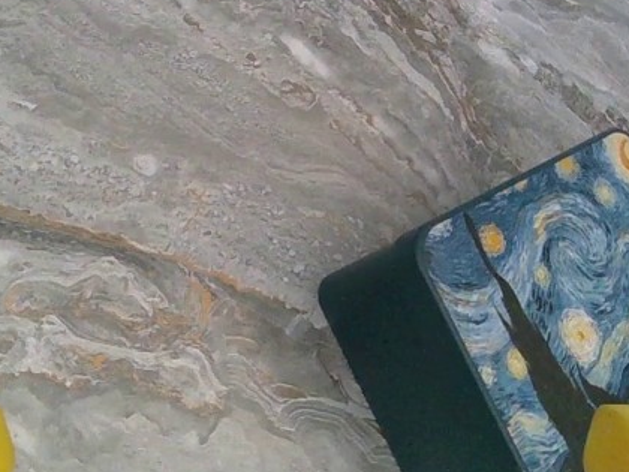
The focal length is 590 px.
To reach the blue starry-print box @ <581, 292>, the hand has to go right.
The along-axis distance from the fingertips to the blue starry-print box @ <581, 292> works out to 0.139 m.
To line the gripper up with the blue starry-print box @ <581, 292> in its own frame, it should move 0.119 m right and 0.062 m down.
